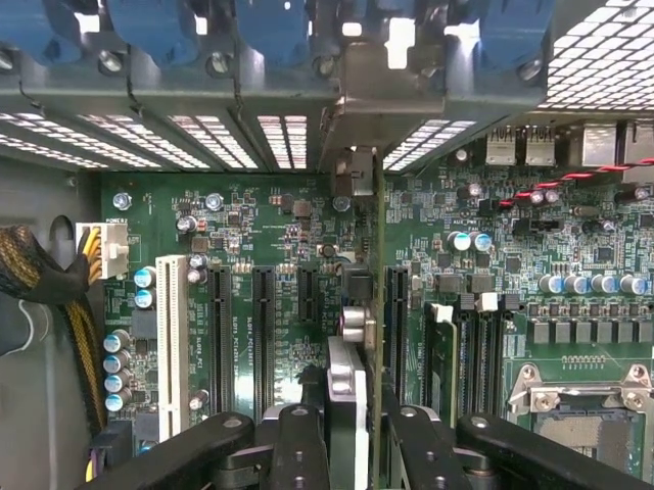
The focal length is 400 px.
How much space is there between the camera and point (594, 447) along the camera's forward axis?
0.201 m

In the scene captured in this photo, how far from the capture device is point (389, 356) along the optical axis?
0.191 meters

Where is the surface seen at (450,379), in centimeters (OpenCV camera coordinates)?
(5.3, 5.5, 17.1)

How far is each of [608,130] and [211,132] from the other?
0.160 metres

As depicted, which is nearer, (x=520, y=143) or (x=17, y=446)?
(x=17, y=446)

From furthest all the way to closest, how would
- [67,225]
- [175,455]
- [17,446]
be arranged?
1. [67,225]
2. [17,446]
3. [175,455]

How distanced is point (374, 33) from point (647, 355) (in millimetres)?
218

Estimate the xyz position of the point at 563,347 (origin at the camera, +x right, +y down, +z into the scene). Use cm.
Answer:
(11.9, 4.9, 19.9)

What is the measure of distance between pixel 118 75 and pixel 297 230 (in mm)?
120

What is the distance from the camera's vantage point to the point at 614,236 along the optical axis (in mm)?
198

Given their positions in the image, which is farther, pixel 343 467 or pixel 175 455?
pixel 343 467

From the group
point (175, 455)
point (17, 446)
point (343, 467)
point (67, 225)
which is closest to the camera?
point (175, 455)

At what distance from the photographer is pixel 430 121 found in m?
0.097

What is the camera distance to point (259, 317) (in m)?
0.191

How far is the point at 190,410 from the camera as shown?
190 mm

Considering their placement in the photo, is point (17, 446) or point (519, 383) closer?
point (17, 446)

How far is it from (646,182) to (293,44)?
0.170 meters

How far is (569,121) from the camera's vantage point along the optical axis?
16.5 cm

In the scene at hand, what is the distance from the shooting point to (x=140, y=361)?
0.628ft

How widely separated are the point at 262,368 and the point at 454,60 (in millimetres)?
158

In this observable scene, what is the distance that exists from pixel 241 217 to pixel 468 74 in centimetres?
13.1

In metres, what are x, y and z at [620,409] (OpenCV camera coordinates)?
(0.149, 0.081, 0.201)

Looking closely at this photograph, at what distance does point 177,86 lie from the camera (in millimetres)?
79
